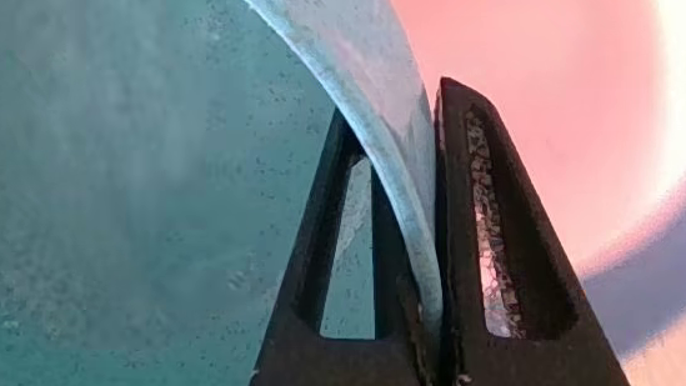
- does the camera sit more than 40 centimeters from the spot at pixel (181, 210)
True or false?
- False
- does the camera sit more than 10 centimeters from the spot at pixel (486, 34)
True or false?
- True
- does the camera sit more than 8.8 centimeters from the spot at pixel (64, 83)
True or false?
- True
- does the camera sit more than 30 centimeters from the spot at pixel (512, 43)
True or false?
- False
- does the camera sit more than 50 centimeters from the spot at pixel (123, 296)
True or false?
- False
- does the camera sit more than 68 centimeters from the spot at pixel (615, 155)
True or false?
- False
